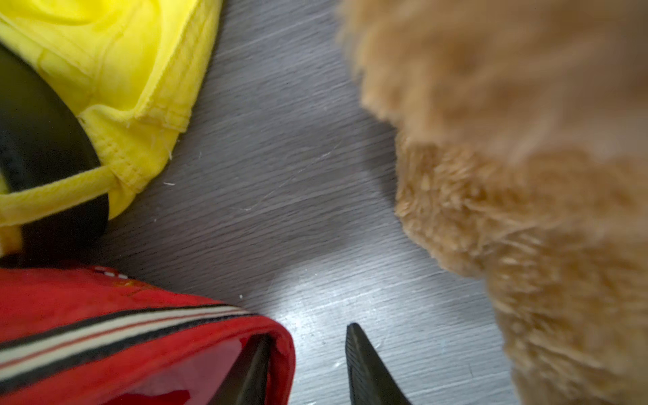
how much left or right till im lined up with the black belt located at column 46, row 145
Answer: 12.2 centimetres to the left
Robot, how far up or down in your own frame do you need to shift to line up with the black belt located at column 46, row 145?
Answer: 6.4 centimetres up
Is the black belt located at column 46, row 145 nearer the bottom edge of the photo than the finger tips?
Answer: no
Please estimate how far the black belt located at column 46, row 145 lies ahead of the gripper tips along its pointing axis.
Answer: 3.9 centimetres
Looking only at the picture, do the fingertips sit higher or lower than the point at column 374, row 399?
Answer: higher
